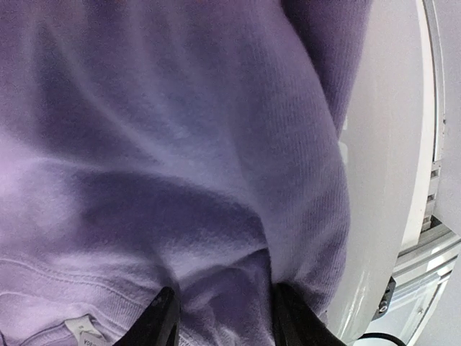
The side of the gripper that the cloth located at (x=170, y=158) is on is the left.
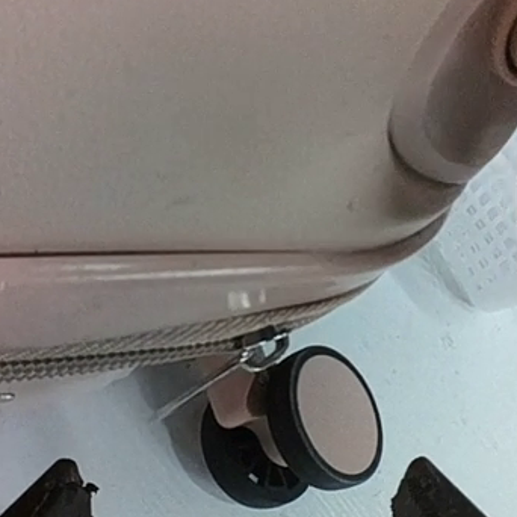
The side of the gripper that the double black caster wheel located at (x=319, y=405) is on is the right.
